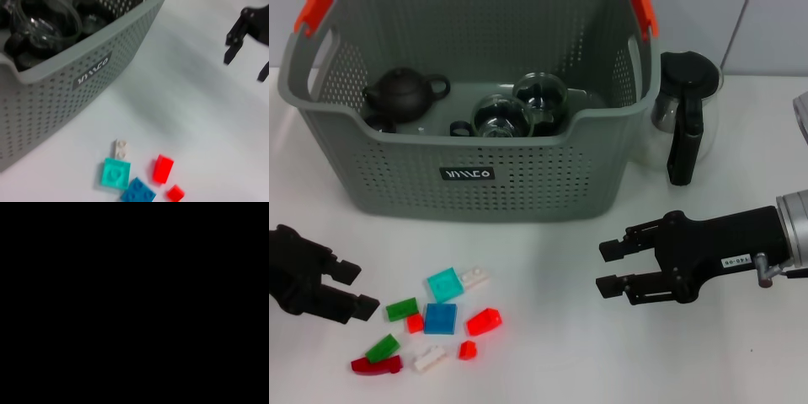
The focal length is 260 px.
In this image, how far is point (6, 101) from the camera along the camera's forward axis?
173 mm

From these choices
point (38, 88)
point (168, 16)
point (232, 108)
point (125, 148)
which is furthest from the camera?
point (168, 16)

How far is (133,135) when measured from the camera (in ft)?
1.153

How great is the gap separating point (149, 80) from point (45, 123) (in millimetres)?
203

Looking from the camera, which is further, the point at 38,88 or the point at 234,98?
the point at 234,98

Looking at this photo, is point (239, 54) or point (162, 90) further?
point (239, 54)

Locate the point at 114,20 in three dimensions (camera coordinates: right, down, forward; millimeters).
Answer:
(-29, -135, 421)

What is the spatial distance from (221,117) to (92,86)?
0.238 metres

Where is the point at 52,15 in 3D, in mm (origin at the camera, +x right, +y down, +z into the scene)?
(-100, -109, 324)

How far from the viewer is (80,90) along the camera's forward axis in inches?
10.39

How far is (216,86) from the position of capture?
0.459 m

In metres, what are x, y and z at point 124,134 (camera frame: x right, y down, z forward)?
(-0.010, 0.043, 0.348)

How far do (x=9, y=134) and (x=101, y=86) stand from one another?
13.7cm

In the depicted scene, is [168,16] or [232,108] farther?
[168,16]

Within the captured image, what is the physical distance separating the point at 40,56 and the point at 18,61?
0.111 feet

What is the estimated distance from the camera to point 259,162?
40.0cm

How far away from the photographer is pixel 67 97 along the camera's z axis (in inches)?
9.79

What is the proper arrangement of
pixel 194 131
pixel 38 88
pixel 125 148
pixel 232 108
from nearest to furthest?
pixel 38 88
pixel 125 148
pixel 194 131
pixel 232 108

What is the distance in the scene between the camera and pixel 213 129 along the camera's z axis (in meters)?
0.406

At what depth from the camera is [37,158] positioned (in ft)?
0.965

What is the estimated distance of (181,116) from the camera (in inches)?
15.67

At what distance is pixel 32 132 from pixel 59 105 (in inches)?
1.41

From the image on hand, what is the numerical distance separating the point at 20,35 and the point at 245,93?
38.7cm
